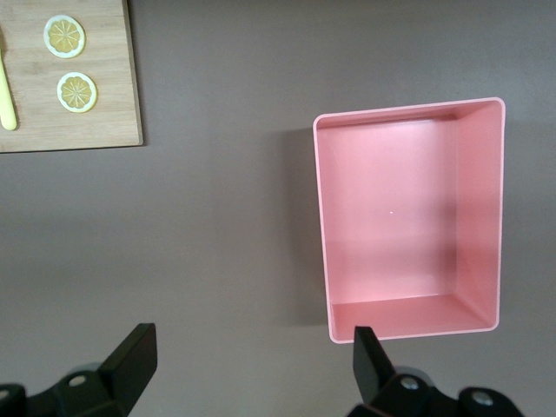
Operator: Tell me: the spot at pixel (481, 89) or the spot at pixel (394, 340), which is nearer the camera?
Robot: The spot at pixel (481, 89).
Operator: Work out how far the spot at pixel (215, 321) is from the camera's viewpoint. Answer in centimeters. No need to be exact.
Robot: About 59 cm.
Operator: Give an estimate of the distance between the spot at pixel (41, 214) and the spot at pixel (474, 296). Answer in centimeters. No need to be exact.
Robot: About 72 cm.
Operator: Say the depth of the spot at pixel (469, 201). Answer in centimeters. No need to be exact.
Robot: About 51 cm.
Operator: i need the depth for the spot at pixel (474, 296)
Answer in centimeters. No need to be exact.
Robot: About 52 cm.
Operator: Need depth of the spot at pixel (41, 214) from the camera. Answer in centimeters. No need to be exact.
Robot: About 56 cm.
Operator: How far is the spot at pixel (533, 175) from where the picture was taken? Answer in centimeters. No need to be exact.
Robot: About 53 cm.
